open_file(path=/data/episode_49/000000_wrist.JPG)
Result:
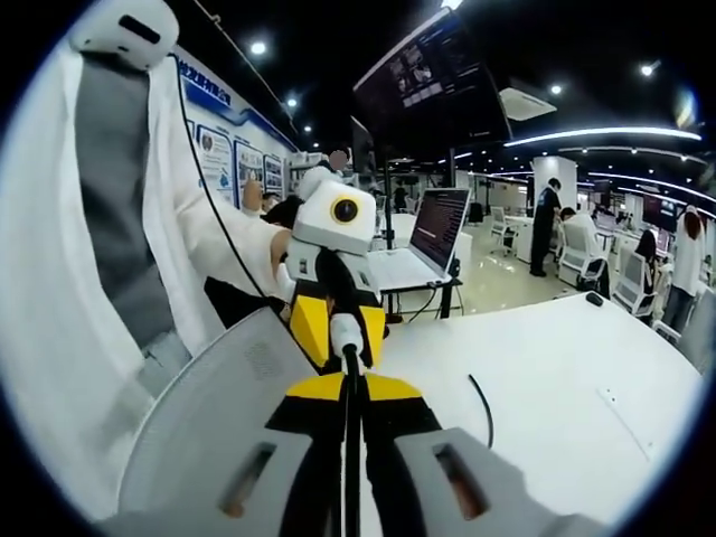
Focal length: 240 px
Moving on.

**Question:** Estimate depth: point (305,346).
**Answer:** Approx. 14.2 cm.

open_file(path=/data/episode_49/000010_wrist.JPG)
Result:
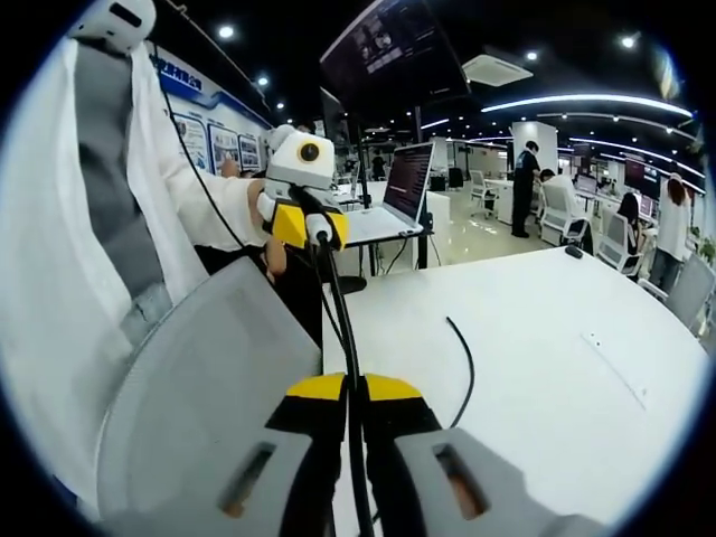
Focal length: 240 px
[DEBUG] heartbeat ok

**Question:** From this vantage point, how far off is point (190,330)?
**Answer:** Approx. 21.1 cm.

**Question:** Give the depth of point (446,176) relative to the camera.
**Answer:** Approx. 527.5 cm.

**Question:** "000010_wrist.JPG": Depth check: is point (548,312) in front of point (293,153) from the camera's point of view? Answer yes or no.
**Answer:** No.

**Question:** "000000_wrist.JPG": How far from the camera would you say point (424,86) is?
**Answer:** Approx. 47.2 cm.

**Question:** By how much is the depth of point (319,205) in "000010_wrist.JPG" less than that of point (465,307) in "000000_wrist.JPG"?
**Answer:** 198.4 cm.

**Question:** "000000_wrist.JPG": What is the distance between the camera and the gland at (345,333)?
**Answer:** Approx. 14.4 cm.

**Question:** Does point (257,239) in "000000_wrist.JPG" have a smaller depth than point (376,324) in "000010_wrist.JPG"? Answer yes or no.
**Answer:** Yes.

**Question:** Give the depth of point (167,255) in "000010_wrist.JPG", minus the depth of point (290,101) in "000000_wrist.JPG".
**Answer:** -269.4 cm.

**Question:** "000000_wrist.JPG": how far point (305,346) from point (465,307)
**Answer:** Approx. 238.5 cm.

